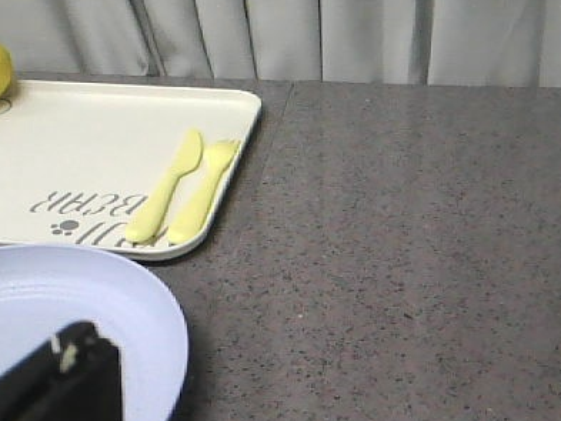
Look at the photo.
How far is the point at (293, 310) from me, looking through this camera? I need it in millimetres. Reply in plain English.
The range from the camera to the point at (293, 310) is 449 mm.
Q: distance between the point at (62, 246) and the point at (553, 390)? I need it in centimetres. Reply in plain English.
As the crow flies, the point at (62, 246) to the point at (553, 390) is 30.9 cm.
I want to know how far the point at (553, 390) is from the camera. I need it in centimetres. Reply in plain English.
In camera coordinates, the point at (553, 390) has a depth of 38.7 cm.
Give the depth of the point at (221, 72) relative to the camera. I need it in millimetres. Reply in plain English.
The estimated depth of the point at (221, 72) from the camera is 758 mm.
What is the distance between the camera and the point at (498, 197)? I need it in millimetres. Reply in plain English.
Along the camera's viewing axis, the point at (498, 197) is 546 mm out.
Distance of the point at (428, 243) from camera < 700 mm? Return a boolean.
true
